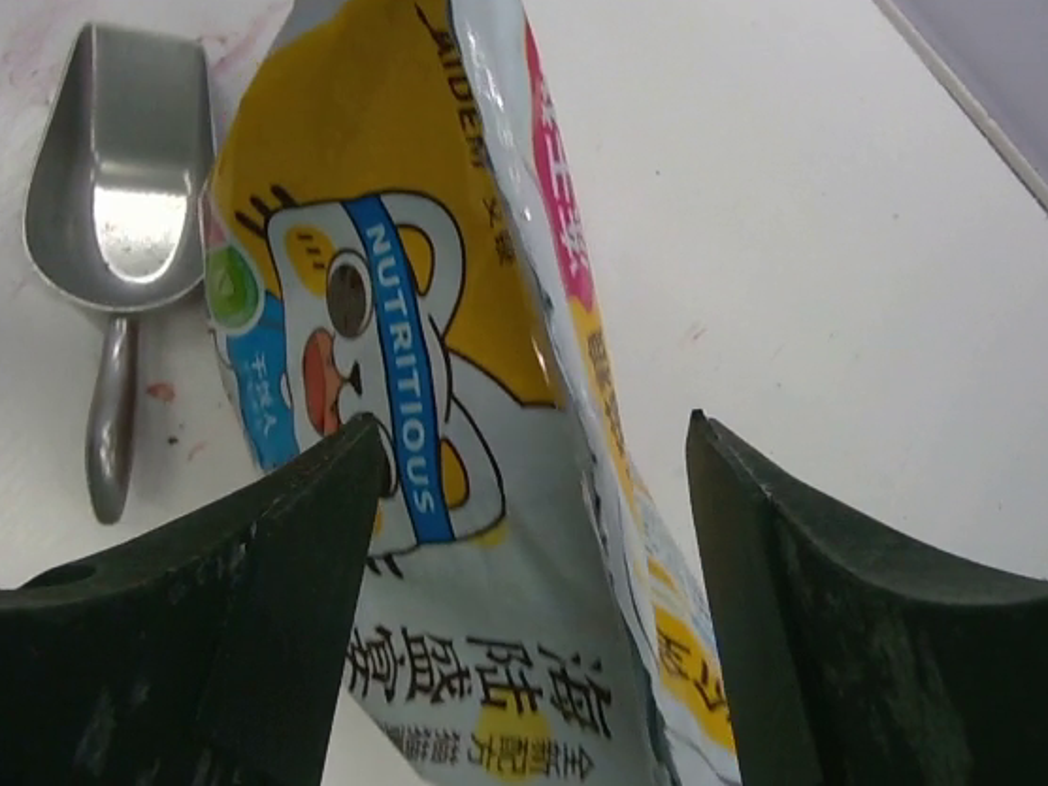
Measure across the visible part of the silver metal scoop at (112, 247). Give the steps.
Physical span ≈ 21.7 cm
Opposite edges: (89, 491), (134, 31)
Span in pixels = √((134 − 89)² + (491 − 31)²) = 462 px
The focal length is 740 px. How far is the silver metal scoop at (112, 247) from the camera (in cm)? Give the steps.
Distance = focal length × physical span ÷ span in pixels = 740 × 21.7 ÷ 462 = 34.8 cm
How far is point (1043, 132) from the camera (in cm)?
62.4
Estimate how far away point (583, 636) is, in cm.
19.2
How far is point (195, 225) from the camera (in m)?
0.376
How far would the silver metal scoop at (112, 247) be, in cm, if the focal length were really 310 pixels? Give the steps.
Distance = focal length × physical span ÷ span in pixels = 310 × 21.7 ÷ 462 = 14.6 cm
